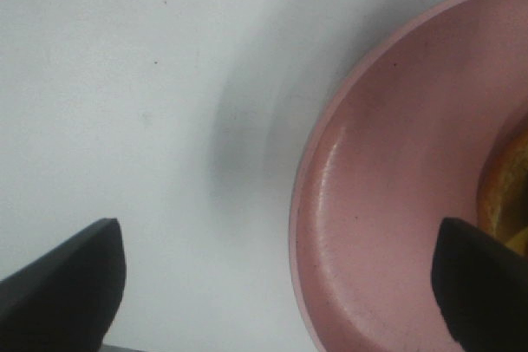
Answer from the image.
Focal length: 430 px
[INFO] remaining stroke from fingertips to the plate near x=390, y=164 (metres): 0.081
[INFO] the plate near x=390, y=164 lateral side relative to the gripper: right
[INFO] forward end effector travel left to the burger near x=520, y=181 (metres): 0.063
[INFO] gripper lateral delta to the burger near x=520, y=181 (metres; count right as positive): 0.104
